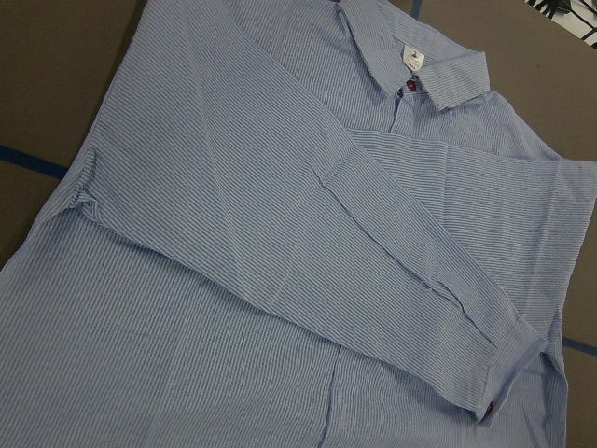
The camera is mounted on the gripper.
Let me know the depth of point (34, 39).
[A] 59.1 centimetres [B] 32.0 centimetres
[B]
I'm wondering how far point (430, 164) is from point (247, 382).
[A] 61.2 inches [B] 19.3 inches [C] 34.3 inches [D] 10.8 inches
[D]
